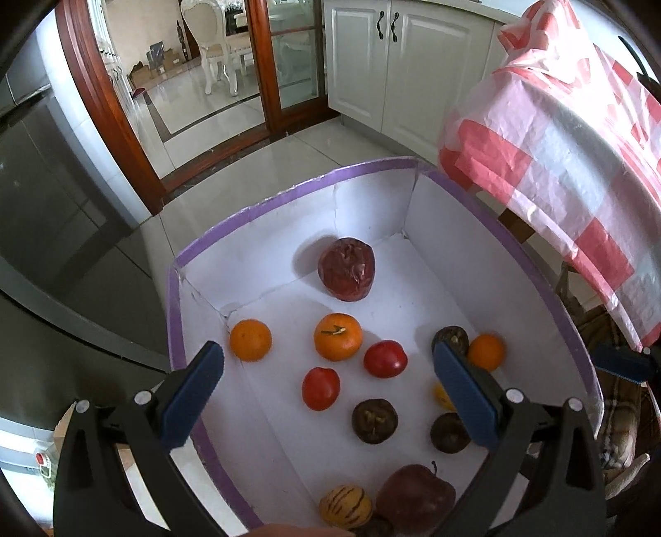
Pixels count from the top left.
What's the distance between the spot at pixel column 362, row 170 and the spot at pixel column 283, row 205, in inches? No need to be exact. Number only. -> 3
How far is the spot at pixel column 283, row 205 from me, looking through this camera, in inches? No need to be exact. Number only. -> 8
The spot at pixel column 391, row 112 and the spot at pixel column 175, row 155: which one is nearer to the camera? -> spot at pixel column 391, row 112
